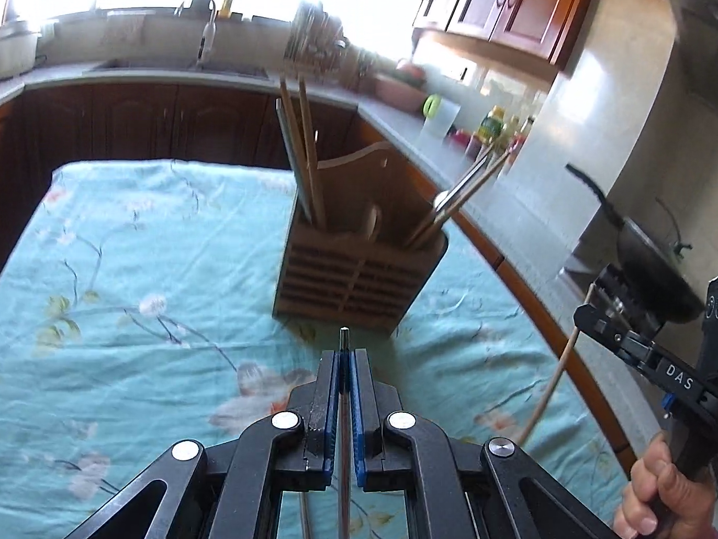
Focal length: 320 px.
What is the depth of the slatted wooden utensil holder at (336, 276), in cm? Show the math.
Real size ≈ 19.5 cm
Edge pixels: (350, 326), (386, 143)
Apparent size = √((386 − 350)² + (326 − 143)²) = 187 px
Distance from the camera = focal length × real size / apparent size = 320 × 19.5 / 187 = 33.4 cm
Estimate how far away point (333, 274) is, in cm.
30.4
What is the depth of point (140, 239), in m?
0.347
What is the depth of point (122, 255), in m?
0.318
